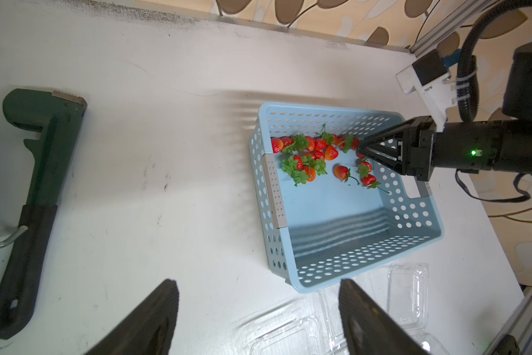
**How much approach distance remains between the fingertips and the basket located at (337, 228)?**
20.2 centimeters.

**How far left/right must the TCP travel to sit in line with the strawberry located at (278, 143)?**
Right 3.3 centimeters.

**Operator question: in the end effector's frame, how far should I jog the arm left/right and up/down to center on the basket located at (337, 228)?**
Right 13.5 centimeters, then down 14.0 centimeters.

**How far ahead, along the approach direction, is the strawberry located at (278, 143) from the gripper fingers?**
25.0 centimeters.

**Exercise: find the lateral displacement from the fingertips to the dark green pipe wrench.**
Left 22.8 centimeters.

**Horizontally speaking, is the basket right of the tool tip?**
Yes.

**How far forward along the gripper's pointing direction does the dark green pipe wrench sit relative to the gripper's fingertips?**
15.5 centimeters.

